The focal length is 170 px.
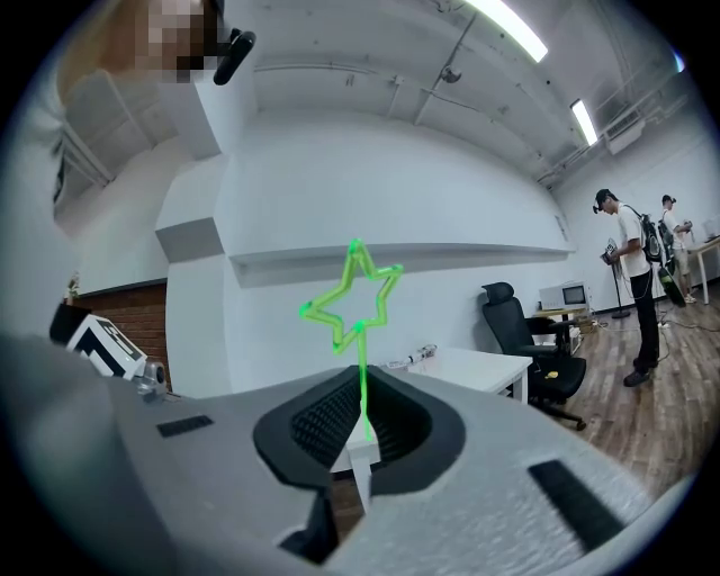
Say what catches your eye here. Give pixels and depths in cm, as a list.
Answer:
- star (354,298): 108.3 cm

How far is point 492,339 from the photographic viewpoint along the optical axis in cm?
124.5

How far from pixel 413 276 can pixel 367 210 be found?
1.861 feet

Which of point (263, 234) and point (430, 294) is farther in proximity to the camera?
point (430, 294)

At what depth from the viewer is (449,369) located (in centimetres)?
72.7

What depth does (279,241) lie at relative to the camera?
89.9 cm

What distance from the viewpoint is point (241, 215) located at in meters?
0.881

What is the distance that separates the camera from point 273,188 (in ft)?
3.182

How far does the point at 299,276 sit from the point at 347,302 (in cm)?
34.4

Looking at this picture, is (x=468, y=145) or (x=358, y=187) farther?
(x=468, y=145)

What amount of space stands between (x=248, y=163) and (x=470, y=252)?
2033mm

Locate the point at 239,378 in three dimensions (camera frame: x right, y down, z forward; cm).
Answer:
(-65.1, 50.2, 72.0)

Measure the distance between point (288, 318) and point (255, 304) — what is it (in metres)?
0.227

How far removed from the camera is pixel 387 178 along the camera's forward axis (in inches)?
47.19

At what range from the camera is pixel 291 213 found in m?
0.955

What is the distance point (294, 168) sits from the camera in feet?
3.423

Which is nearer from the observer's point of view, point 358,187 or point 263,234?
point 263,234

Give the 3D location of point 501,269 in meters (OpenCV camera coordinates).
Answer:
(1.476, -0.158, 1.497)
